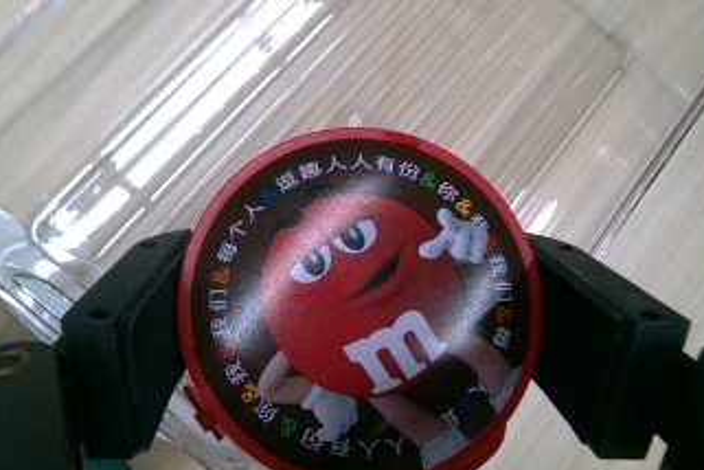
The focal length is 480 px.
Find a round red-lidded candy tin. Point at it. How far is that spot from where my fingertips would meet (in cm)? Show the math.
Where the fingertips would meet: pixel (362, 272), depth ≈ 11.2 cm
Round red-lidded candy tin: pixel (360, 291), depth ≈ 7.2 cm
Ahead = object depth - fingertip depth = 7.2 - 11.2 = -4.0 cm
Right of the fingertips ≈ -0.4 cm
Down from the fingertips ≈ 0.2 cm
Distance = sqrt(ahead^2 + right^2 + down^2) = sqrt((-4.0)^2 + (-0.4)^2 + 0.2^2) = 4.0 cm
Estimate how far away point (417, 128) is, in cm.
21.8
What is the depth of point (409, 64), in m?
0.221
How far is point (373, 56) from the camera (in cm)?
21.9
